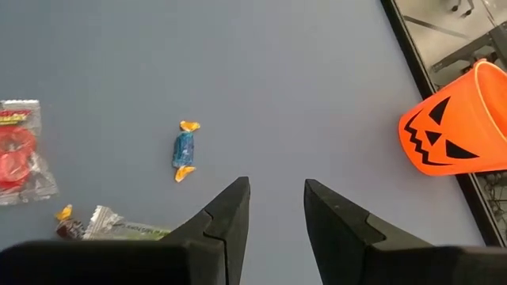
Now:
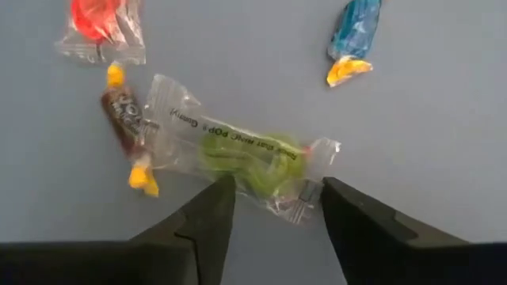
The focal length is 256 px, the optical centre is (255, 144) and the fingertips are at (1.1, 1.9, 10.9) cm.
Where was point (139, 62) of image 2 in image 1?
[50, 196]
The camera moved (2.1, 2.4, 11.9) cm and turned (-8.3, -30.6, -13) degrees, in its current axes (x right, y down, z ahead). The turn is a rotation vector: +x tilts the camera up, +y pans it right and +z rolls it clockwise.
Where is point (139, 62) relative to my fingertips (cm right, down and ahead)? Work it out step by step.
Match in image 1: (50, 196)
Lens distortion: small
Without the rotation = (50, 196) rotated by (8.3, 30.6, 13) degrees = (218, 127)
Shift in x = 218 - 139 = 79 px
Pixels from centre = 218 - 255 = -37 px
Depth = (focal length * move right - pixels from centre * move ahead) / shift = (256 * 2.1 - (-37) * 11.9) / 79 = (537.6 - (-440.3)) / 79 = 977.9 / 79 = 12.4 cm
Right of the camera = (x - centre x) * depth / focal length = (139 - 255) * 12.4 / 256 = -5.6 cm
Down from the camera = (y - centre y) * depth / focal length = (62 - 144) * 12.4 / 256 = -4.0 cm
Offset = (right, down, depth) - fingertips = (-5.6, -4.0, 12.4) - (1.1, 1.9, 10.9) = (-6.7, -5.9, 1.5) cm
Is that point where the fingertips would close? no
